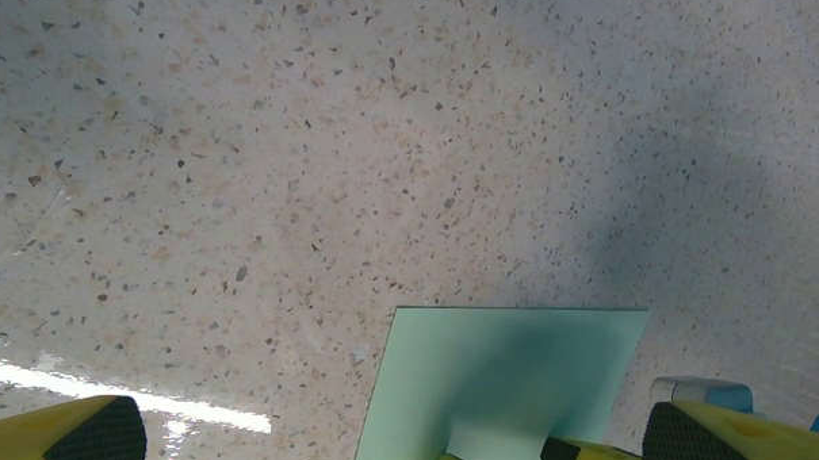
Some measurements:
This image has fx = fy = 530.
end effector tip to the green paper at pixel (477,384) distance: 17.5cm
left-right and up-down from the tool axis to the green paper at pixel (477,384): 4.1cm to the right and 11.2cm down
